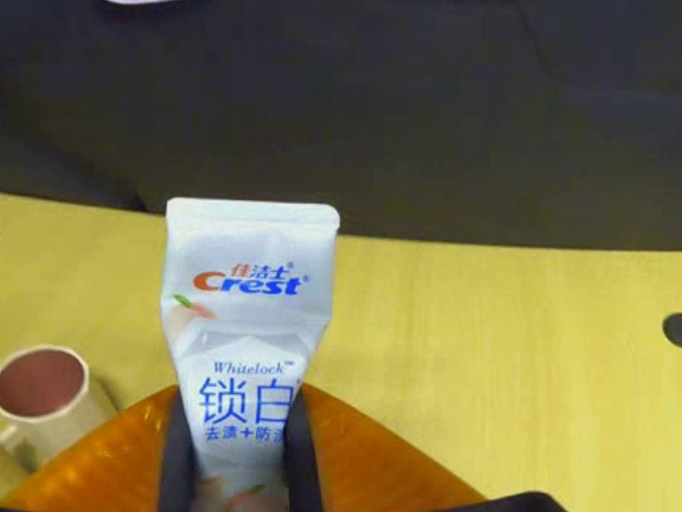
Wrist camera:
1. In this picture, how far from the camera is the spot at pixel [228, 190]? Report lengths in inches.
22.0in
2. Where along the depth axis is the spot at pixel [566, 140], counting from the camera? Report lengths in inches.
17.4in
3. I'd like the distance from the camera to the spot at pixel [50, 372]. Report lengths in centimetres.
32.0cm
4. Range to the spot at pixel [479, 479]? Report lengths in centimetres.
35.5cm
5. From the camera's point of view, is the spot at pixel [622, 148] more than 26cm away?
yes
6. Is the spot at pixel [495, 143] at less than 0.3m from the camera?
no
